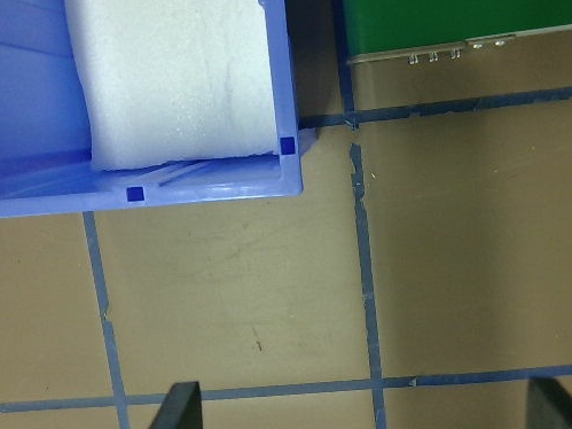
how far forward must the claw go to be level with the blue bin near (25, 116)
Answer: approximately 0.210 m
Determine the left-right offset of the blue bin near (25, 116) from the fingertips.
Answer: 0.212 m left
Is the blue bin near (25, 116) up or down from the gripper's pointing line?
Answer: up
